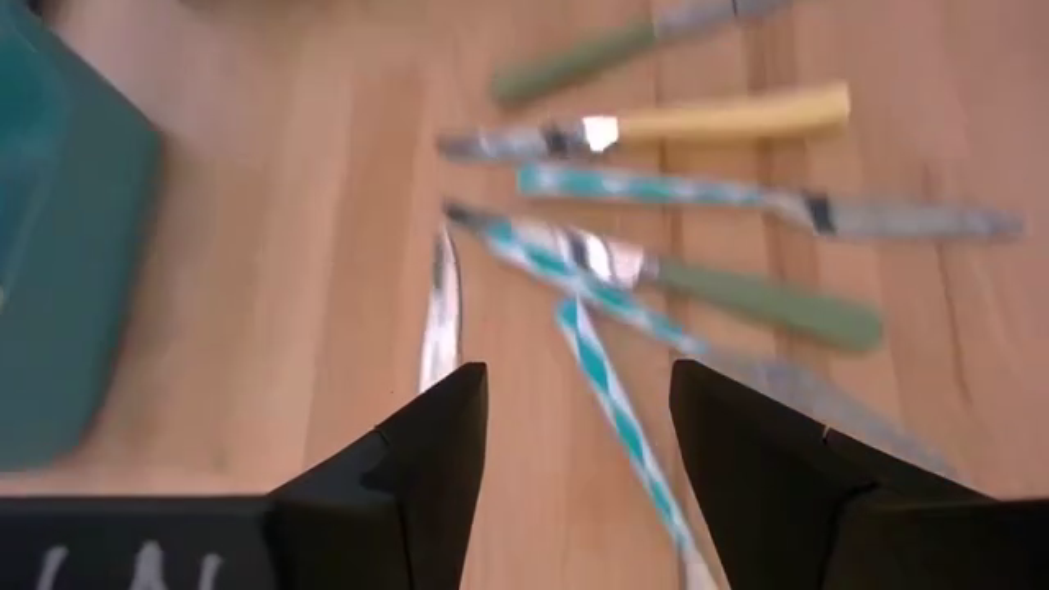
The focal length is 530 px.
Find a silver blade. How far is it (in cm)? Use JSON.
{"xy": [443, 333], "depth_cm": 28.5}
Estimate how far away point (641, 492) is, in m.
0.241
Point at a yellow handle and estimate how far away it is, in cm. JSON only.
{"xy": [784, 113], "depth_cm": 27.3}
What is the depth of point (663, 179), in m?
0.280
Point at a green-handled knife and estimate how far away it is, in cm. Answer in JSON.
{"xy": [828, 318], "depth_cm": 24.0}
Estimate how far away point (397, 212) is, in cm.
31.5
